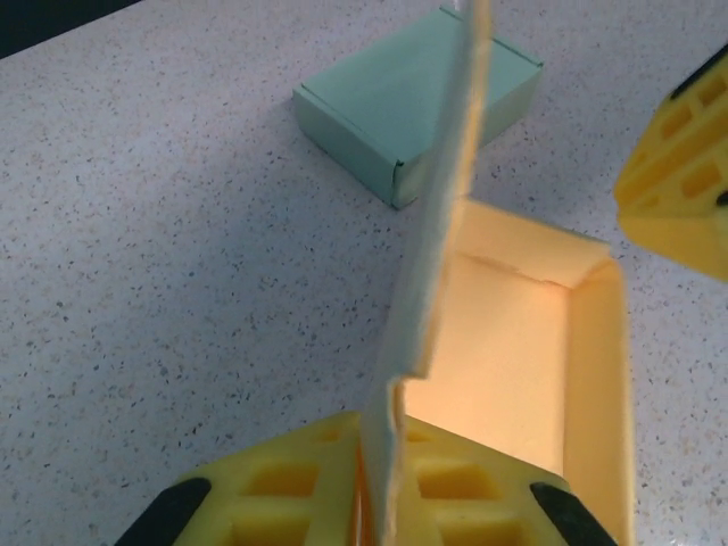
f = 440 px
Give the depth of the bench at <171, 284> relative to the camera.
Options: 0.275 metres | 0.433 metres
0.275 metres
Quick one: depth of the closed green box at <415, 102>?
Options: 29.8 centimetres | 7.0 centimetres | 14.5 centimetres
29.8 centimetres
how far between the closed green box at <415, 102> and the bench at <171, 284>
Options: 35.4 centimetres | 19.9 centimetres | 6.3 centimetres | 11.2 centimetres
19.9 centimetres
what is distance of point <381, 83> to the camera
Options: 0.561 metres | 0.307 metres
0.307 metres
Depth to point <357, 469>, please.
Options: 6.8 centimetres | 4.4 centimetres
6.8 centimetres
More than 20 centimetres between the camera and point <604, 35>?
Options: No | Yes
Yes
